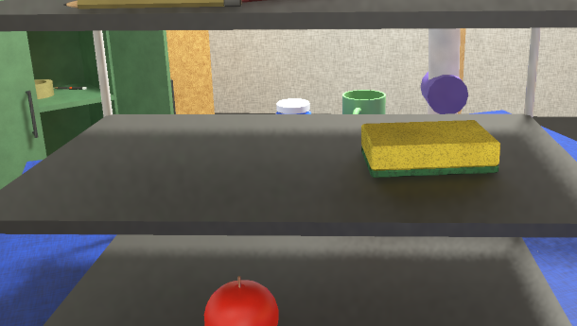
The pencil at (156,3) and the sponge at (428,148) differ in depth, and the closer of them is the pencil.
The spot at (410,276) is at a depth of 66.9 cm.
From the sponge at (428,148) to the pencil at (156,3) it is 25.3 cm.
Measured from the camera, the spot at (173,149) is 62.6 cm away.
